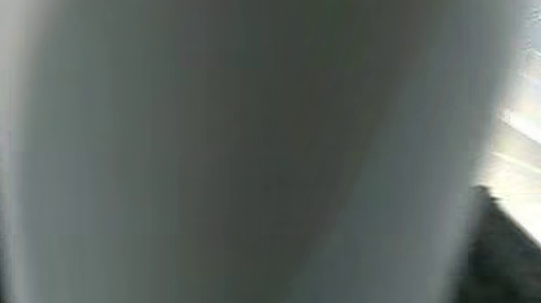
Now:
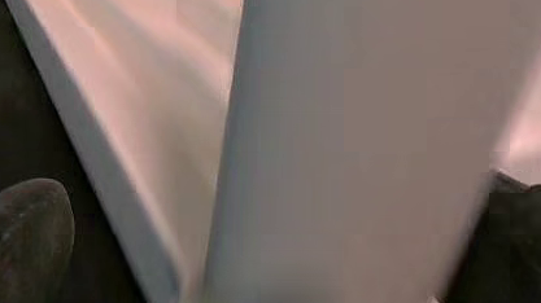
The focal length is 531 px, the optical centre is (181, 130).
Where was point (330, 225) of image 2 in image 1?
out of view
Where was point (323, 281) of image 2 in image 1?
out of view
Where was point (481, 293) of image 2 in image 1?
on the gripper
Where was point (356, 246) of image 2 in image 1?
out of view
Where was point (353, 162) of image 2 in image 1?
out of view
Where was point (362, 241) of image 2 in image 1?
out of view
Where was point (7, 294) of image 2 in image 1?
on the gripper
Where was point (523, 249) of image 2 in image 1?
on the gripper
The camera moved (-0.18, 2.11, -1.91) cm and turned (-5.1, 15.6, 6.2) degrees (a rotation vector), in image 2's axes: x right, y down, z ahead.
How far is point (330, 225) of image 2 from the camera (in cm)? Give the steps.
Same point in image 1: out of view, so can't triangulate
Depth by eye ~ 7.0 cm
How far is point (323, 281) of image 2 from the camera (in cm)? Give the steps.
Same point in image 1: out of view, so can't triangulate
Depth by eye ~ 7.3 cm
